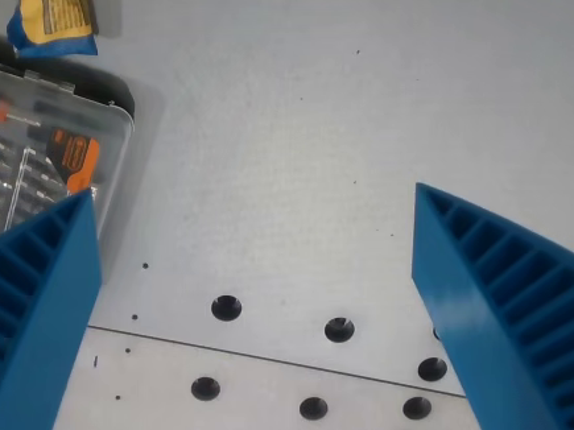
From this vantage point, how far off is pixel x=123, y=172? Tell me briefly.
Relative to the camera, pixel x=123, y=172 sits at a depth of 43.8 centimetres.
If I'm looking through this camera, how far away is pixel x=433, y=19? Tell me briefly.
From the lens, pixel x=433, y=19 is about 40.8 centimetres away.
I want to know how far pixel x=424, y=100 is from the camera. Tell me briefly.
The distance from the camera to pixel x=424, y=100 is 42.7 centimetres.
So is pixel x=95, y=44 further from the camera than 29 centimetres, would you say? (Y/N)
Y
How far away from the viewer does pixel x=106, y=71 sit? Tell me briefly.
Pixel x=106, y=71 lies at roughly 41.4 centimetres from the camera.
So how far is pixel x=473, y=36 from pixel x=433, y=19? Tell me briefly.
The Euclidean distance from pixel x=473, y=36 to pixel x=433, y=19 measures 2.3 centimetres.
